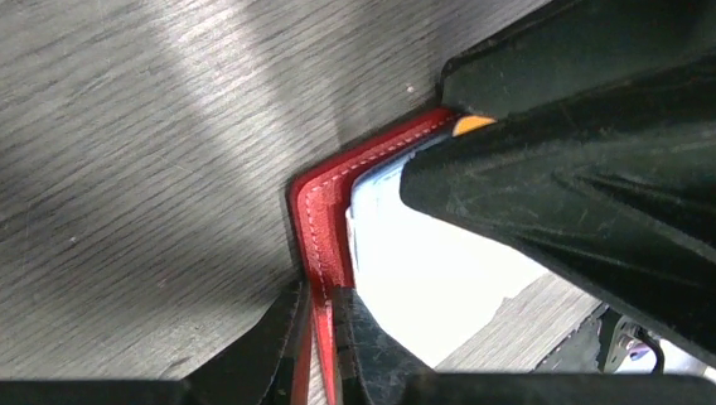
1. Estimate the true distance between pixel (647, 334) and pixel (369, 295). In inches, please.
10.9
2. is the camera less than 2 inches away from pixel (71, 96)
no
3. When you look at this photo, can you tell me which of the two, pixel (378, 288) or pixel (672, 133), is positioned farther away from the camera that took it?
pixel (378, 288)
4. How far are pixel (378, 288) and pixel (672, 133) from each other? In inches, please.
3.7
